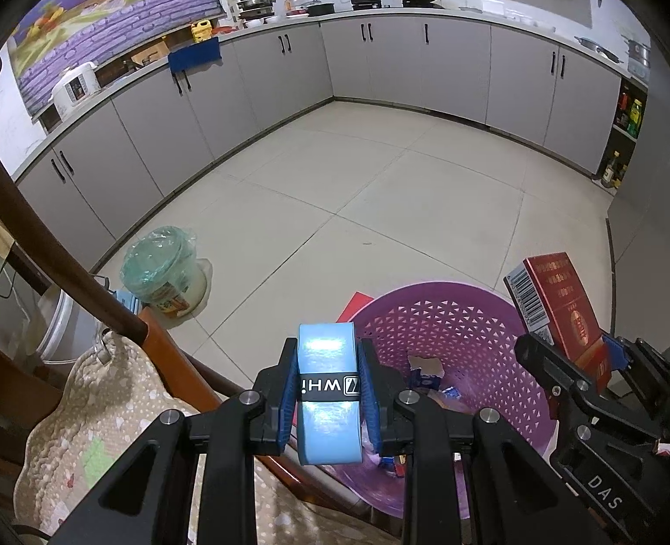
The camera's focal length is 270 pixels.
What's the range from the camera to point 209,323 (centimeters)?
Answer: 72.7 cm.
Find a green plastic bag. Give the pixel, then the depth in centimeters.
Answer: 162,266, 60.8 cm
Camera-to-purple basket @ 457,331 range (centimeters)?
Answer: 27.7 cm.
